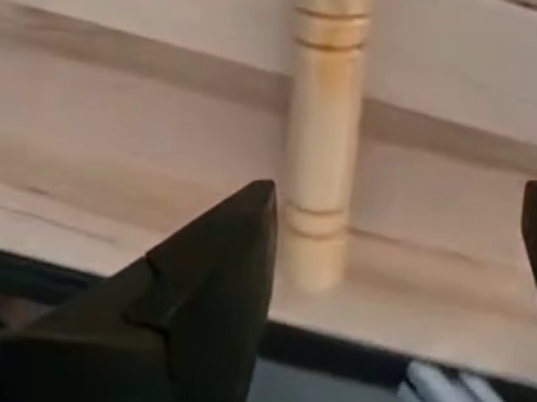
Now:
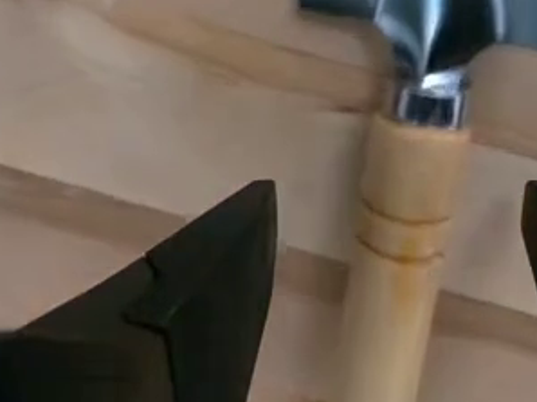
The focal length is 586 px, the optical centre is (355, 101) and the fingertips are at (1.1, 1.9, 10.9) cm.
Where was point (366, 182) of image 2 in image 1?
out of view
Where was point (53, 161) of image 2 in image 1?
[62, 0]
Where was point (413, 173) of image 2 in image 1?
out of view
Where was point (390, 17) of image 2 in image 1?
out of view
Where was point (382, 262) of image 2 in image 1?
[311, 52]
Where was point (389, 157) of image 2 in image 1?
out of view
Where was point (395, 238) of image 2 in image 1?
[320, 31]
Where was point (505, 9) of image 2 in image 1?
out of view
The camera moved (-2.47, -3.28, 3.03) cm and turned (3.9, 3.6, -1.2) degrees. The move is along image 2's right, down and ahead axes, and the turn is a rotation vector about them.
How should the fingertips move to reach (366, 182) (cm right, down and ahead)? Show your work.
In image 1: out of view, so can't triangulate
Depth by eye ≈ 11.8 cm
Right of the camera = (x - centre x) · depth / focal length = (366 - 355) · 11.8 / 586 = 0.2 cm
Down from the camera = (y - centre y) · depth / focal length = (182 - 101) · 11.8 / 586 = 1.6 cm
From the fingertips = (right, down, depth) - fingertips = (0.2, 1.6, 11.8) - (1.1, 1.9, 10.9) = (-0.9, -0.3, 0.9) cm
Between the fingers? maybe
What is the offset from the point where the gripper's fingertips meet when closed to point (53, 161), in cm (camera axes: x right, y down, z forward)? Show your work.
In image 1: (62, 0)
Lens distortion: small
Corrected for the turn = (62, 0) rotated by (-3.9, -3.6, 1.2) degrees = (19, 31)
Disparity in y = 31 - 161 = -130 px
Pixels from centre = 31 - 101 = -70 px
Depth = (focal length · move down - pixels from centre · move ahead) / disparity = (586 · (-3.28) - (-70) · 3.03) / (-130) = (-1922.08 - (-212.1)) / (-130) = -1709.98 / (-130) = 13.2 cm
Right of the camera = (x - centre x) · depth / focal length = (53 - 355) · 13.2 / 586 = -6.8 cm
Down from the camera = (y - centre y) · depth / focal length = (161 - 101) · 13.2 / 586 = 1.4 cm
From the fingertips = (right, down, depth) - fingertips = (-6.8, 1.4, 13.2) - (1.1, 1.9, 10.9) = (-7.9, -0.5, 2.3) cm
Between the fingers? no
